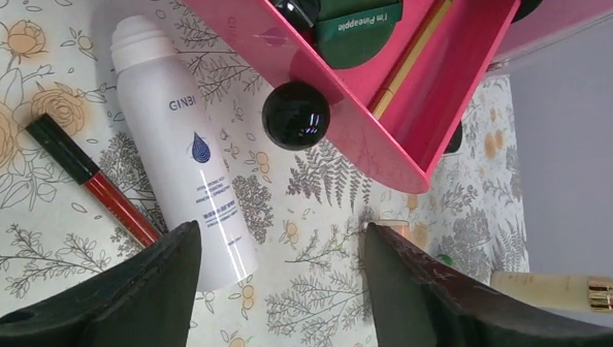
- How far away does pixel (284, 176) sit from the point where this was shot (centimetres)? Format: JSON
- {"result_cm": 34.4}
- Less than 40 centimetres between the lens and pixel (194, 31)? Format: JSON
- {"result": true}
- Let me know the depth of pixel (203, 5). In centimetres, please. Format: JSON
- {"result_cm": 17.9}
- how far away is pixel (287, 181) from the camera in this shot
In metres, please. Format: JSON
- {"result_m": 0.346}
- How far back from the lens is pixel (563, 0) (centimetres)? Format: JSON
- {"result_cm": 42.4}
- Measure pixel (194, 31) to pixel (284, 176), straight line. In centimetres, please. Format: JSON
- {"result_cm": 12.3}
